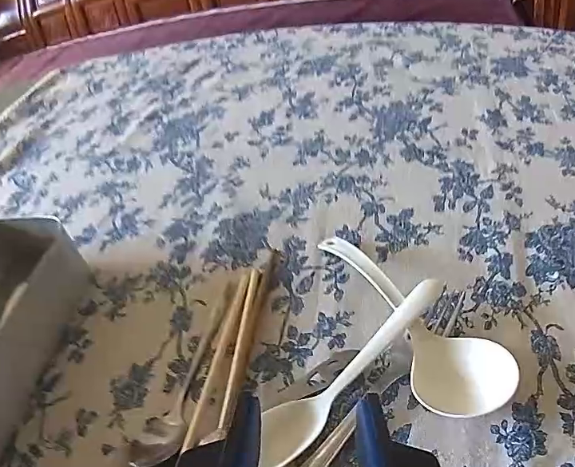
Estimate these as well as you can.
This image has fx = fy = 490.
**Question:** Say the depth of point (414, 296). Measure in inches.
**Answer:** It's about 10.5 inches away.

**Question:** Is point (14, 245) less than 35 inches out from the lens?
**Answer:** yes

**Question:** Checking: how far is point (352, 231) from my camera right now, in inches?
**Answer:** Its depth is about 13.9 inches.

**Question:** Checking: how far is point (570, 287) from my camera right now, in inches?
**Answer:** Estimated at 10.9 inches.

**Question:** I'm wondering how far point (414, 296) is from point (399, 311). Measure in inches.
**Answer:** Best guess: 0.5 inches.

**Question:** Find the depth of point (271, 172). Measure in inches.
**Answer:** Looks like 16.8 inches.

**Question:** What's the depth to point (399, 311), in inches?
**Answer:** Roughly 10.4 inches from the viewpoint.

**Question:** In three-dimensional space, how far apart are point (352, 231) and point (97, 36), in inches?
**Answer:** I'd say 56.3 inches.

